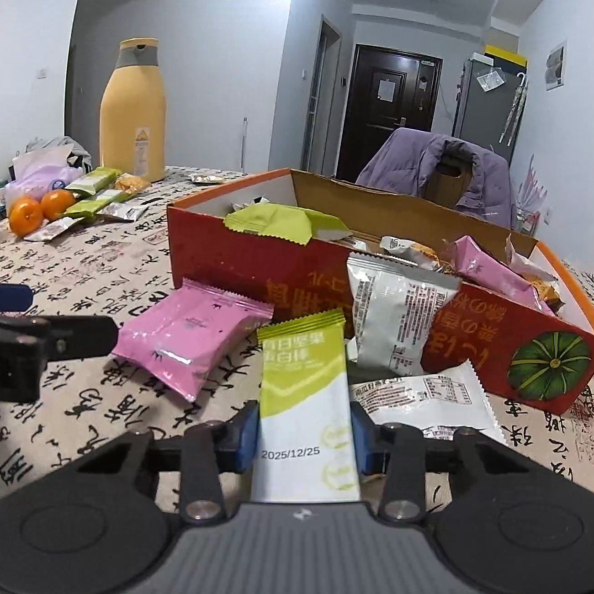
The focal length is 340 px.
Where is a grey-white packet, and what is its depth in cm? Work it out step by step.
Pixel: (395, 315)
Edge pixels: (382, 367), (406, 260)
Size in pixels = √((406 - 382)² + (367 - 260)²) = 110 px
True size ≈ 6.0 cm
Distance = focal length × true size / size in pixels = 340 × 6.0 / 110 = 18.5 cm
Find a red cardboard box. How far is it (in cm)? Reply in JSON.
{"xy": [257, 256], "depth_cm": 21.5}
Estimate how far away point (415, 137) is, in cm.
101.9
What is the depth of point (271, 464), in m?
0.119
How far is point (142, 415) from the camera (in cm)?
16.1
